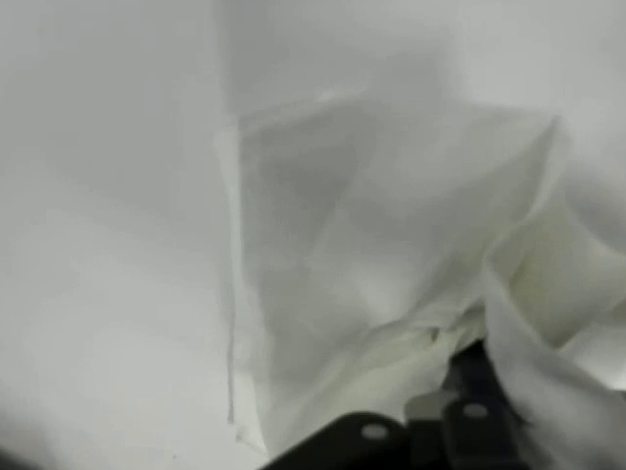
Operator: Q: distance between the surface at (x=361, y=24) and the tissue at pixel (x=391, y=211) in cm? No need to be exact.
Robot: about 4 centimetres
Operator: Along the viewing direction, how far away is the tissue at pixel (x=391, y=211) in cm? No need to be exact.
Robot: about 16 centimetres
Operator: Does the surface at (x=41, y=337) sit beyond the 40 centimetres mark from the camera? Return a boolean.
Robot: false
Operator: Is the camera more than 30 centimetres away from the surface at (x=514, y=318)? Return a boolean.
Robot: false
